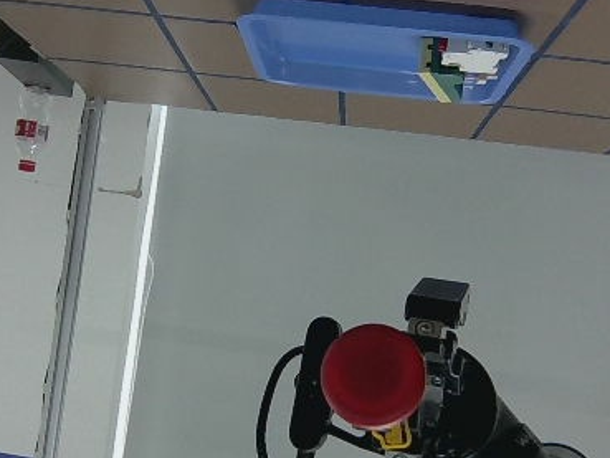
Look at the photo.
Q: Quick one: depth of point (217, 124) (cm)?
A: 257.7 centimeters
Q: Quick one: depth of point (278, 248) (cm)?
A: 253.1 centimeters
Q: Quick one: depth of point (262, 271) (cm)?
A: 253.2 centimeters
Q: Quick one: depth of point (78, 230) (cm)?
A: 141.7 centimeters
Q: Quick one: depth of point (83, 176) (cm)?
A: 143.1 centimeters
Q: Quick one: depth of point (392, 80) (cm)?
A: 110.1 centimeters
